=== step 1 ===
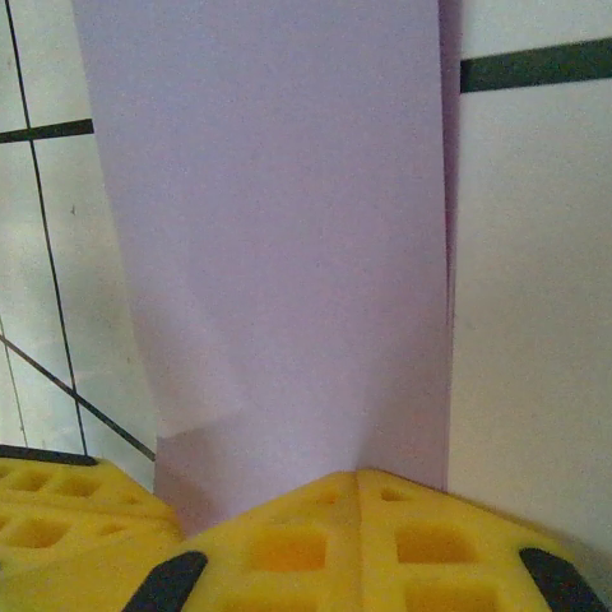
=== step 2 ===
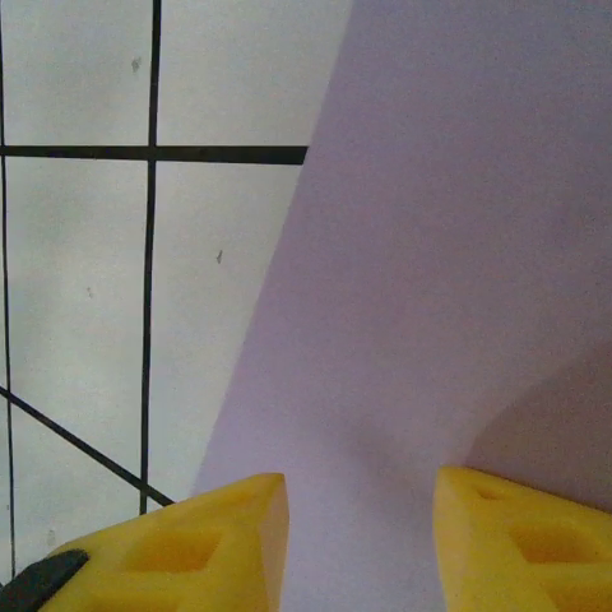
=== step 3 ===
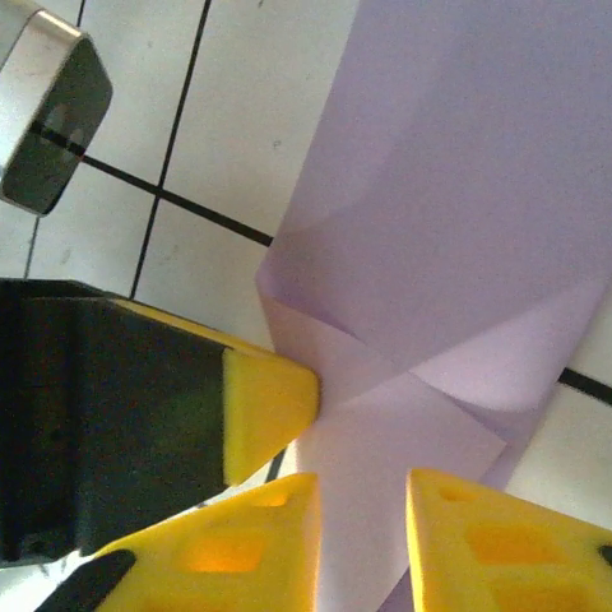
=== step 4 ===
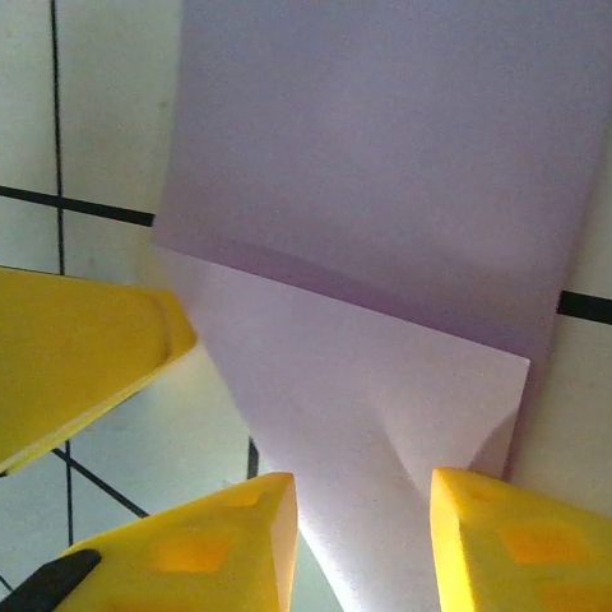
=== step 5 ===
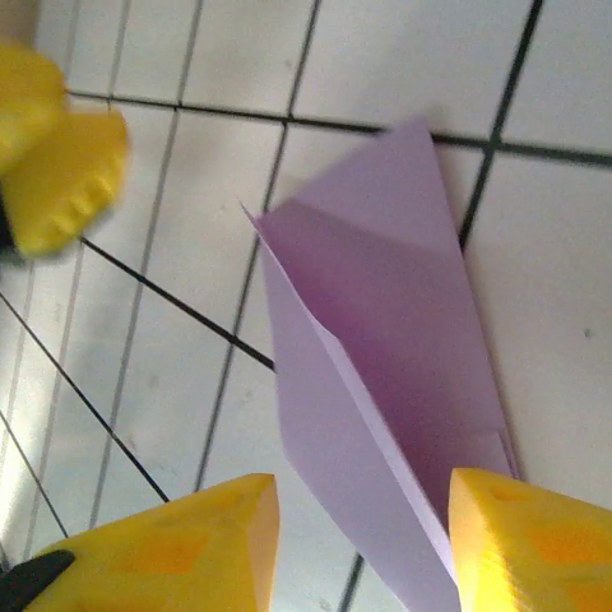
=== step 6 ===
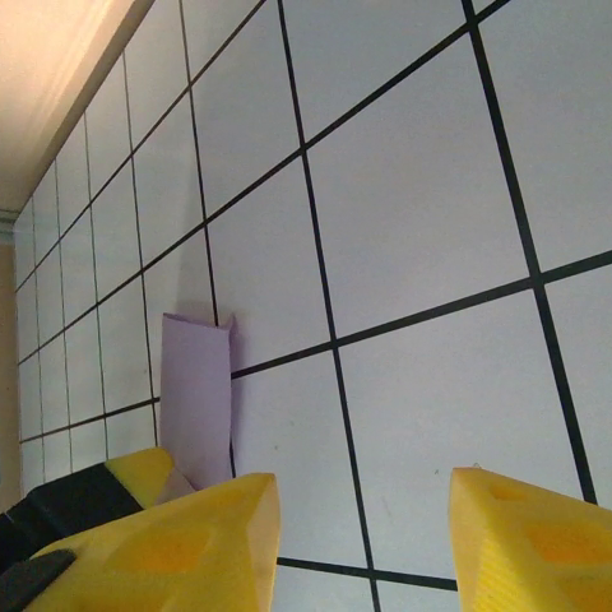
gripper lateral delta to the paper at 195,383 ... 0.102m left.
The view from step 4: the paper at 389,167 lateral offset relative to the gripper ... 0.006m right.
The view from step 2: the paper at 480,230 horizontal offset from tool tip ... 0.020m right.
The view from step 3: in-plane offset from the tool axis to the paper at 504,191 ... 0.036m right, 0.043m up.
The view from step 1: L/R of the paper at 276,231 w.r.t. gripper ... Left.
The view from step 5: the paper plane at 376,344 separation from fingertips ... 0.085m.
